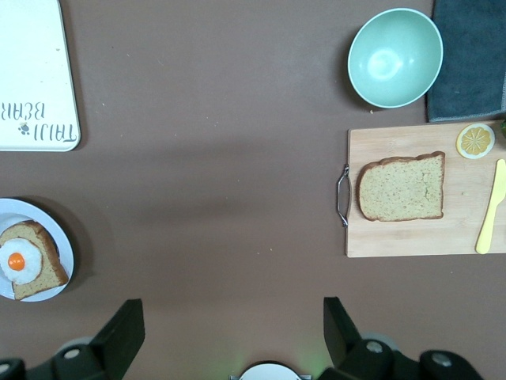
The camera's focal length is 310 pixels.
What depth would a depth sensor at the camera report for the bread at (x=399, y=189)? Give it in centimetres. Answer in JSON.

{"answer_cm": 51.2}

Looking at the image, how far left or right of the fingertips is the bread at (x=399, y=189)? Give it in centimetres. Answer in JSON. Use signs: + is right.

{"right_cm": 25.8}

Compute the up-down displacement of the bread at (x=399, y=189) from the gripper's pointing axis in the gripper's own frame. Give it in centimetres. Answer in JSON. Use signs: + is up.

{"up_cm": 2.2}

